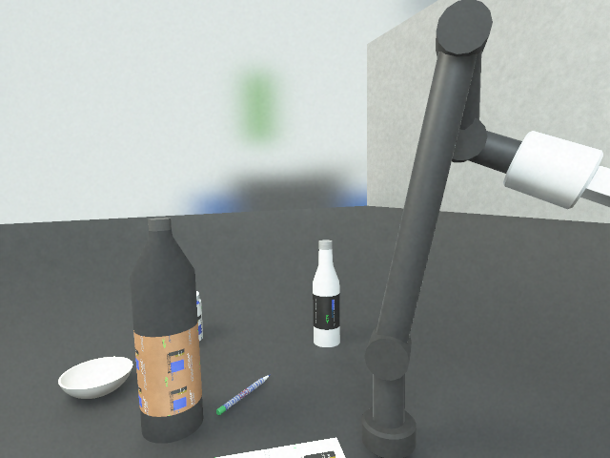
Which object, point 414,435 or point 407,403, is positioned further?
point 407,403

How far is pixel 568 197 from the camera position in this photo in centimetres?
40.9

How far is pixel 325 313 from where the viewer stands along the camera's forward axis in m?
0.796

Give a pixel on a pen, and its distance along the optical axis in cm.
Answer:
(241,395), 61.3 cm

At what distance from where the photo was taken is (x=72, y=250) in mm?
2164

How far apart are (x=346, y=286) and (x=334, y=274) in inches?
19.50

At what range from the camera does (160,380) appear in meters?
0.502

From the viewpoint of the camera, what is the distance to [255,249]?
2.067m

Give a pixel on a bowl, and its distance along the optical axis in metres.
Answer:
(95, 377), 0.681 metres

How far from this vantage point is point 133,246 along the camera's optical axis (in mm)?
2259

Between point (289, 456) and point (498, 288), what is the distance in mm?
995

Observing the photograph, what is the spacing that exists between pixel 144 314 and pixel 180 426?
0.171 m

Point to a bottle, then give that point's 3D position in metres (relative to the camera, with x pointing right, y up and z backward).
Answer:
(166, 338), at (-0.188, -0.148, -0.498)

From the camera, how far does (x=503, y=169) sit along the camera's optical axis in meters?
0.453

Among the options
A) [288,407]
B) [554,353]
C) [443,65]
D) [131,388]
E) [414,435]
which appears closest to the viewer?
[443,65]

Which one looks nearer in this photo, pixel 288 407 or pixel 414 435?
pixel 414 435

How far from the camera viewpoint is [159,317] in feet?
1.616

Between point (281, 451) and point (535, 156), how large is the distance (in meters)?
0.485

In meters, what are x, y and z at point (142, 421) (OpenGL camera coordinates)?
(-0.232, -0.274, -0.523)

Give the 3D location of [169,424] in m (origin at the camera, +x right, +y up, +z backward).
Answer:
(-0.189, -0.271, -0.511)
